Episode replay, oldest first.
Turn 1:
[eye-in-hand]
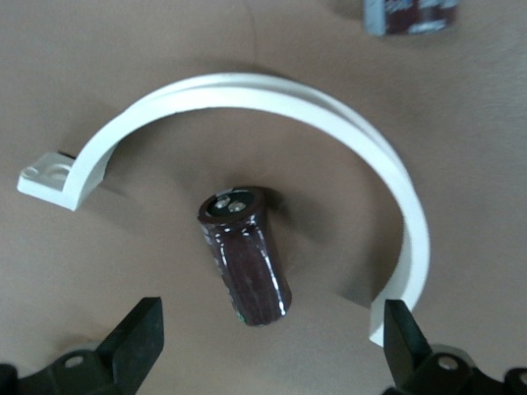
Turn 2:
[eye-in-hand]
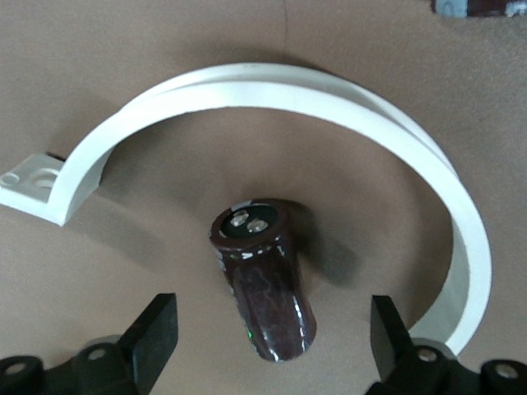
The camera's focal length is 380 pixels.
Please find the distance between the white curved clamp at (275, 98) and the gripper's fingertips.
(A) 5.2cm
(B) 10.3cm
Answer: (B) 10.3cm
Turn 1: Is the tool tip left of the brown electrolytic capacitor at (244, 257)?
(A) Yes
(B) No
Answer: (B) No
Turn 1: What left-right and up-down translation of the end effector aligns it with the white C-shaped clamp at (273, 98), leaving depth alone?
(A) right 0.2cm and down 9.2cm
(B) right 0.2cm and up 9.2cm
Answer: (B) right 0.2cm and up 9.2cm
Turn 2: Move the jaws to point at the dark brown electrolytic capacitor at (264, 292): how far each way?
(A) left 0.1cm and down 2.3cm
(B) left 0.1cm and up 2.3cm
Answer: (B) left 0.1cm and up 2.3cm
